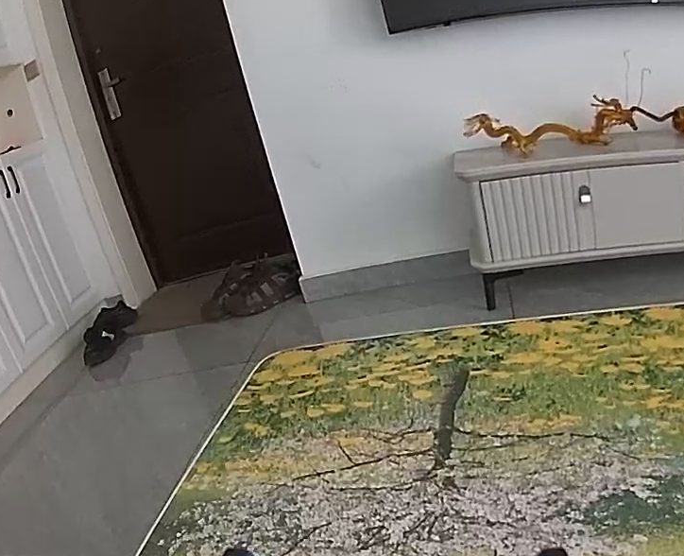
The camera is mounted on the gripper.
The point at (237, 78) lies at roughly 2.39 metres from the camera.
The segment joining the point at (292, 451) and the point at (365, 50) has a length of 1.52 metres.
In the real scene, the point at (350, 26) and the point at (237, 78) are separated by 0.86 metres, point to point.
